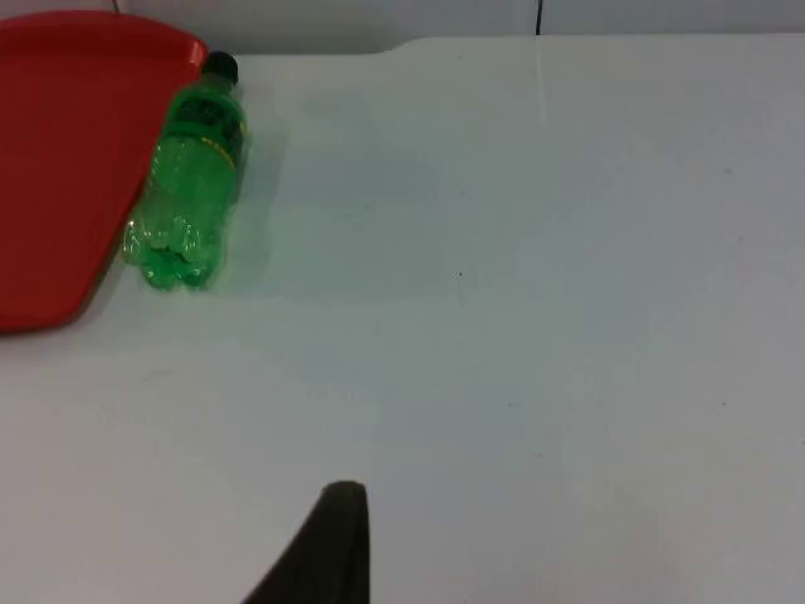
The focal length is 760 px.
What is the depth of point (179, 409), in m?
0.471
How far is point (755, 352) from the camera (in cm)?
48.3
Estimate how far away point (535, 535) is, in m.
0.410
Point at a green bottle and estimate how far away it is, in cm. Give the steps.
Location: (177, 223)
Opposite edges: (153, 162), (236, 181)
Span in pixels = √((236 − 153)² + (181 − 162)²) = 85 px
Physical span ≈ 6.0 cm
Distance from the camera = focal length × physical span / span in pixels = 760 × 6.0 / 85 = 53.6 cm
